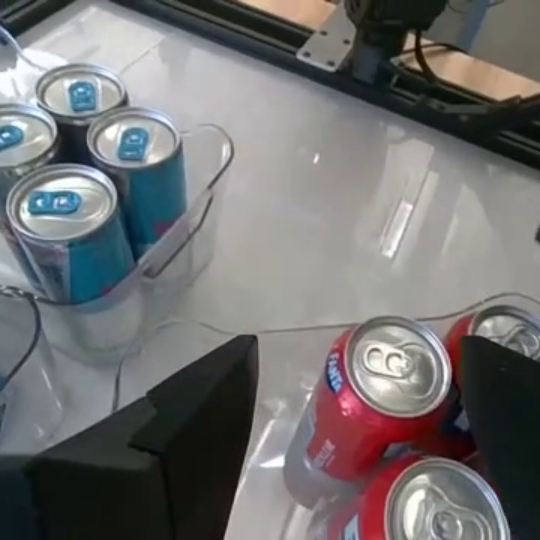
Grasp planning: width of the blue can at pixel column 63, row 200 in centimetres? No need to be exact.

Around 5 centimeters

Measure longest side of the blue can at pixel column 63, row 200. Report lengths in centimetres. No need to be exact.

Around 7 centimeters

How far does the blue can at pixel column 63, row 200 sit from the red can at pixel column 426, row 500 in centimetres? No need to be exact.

Around 22 centimeters

